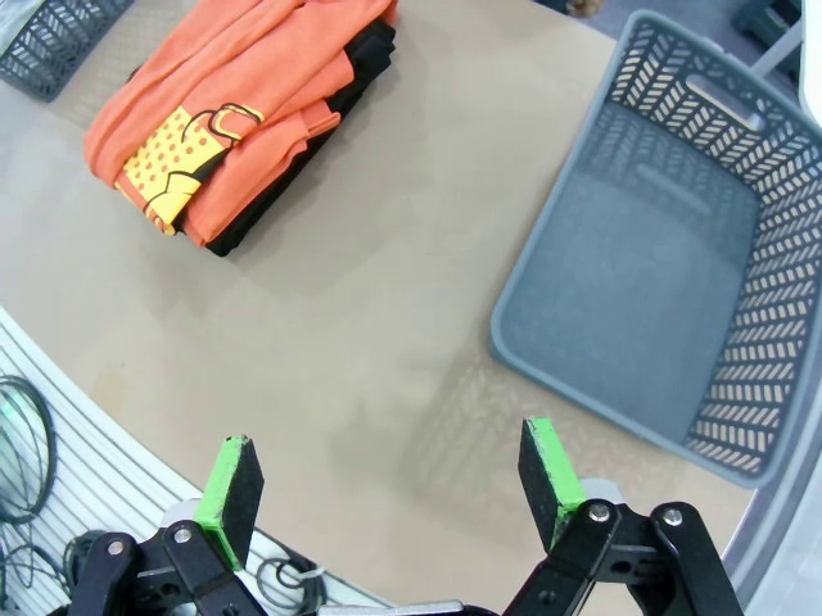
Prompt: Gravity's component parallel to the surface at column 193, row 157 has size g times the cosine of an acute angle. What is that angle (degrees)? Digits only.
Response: 79

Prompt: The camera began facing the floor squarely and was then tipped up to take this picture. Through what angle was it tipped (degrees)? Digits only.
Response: 9

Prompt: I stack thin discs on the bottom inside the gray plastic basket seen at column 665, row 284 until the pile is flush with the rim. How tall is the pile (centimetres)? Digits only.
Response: 12

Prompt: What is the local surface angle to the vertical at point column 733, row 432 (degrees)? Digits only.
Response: 2

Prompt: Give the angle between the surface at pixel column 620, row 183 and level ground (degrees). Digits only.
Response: 0

